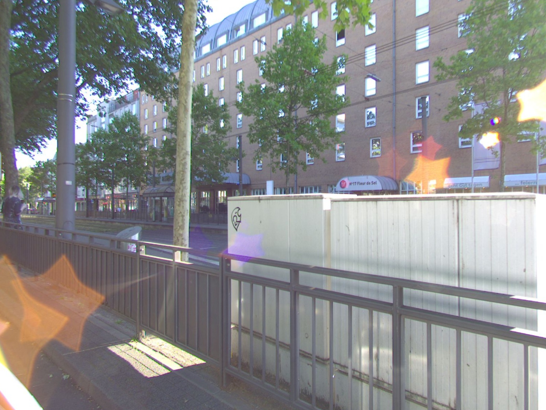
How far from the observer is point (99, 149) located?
4643cm

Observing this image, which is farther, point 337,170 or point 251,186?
point 251,186

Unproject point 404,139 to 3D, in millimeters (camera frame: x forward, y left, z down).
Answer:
(29730, -11059, -5356)

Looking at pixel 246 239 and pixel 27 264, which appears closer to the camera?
pixel 27 264

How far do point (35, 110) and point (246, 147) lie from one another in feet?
86.7

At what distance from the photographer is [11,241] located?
26.9ft

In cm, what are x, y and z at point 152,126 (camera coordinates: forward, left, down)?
(6338, 2084, -1320)

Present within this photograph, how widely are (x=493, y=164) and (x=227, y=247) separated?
16751 millimetres

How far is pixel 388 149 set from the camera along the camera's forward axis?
30.9 meters

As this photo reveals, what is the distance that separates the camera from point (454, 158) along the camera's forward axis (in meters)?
26.8

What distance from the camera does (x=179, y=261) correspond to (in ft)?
31.8

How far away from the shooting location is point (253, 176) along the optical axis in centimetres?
4392

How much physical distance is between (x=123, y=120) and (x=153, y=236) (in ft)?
74.7

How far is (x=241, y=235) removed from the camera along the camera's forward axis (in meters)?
20.4

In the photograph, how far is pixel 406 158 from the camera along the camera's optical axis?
97.1 ft

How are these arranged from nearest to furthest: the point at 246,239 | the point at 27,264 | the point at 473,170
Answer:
1. the point at 27,264
2. the point at 246,239
3. the point at 473,170

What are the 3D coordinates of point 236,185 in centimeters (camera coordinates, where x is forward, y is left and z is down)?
(2503, 252, -129)

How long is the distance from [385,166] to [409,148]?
2.52 meters

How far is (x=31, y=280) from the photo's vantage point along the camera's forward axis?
22.5 ft

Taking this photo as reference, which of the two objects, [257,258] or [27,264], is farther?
[257,258]

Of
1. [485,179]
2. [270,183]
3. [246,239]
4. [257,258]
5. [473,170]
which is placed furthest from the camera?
[270,183]

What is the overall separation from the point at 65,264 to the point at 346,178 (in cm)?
2695

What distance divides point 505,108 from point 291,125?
1204 cm
